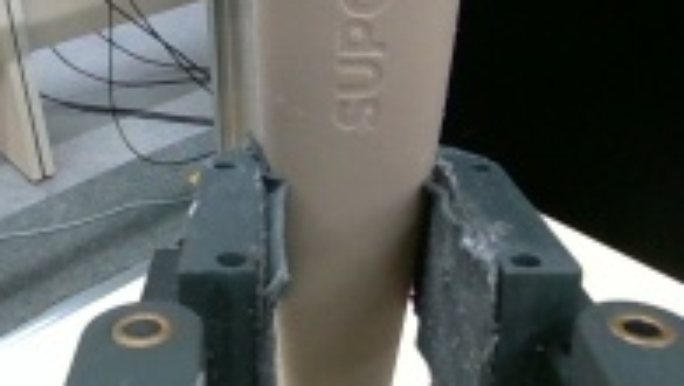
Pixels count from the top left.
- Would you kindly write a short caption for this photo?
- A robot gripper holds a smooth, pale object with raised lettering on it.
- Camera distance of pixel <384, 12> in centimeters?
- Somewhere near 9 cm.
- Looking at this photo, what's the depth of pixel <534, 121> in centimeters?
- The camera is 81 cm from pixel <534, 121>.
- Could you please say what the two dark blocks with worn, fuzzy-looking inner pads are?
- They are the jaws of a gripper.
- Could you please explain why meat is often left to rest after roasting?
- Resting helps the meat keep more of its juices when it is cut.
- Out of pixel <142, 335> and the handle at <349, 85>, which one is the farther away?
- The handle at <349, 85>.
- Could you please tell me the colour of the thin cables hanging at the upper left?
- They are black.
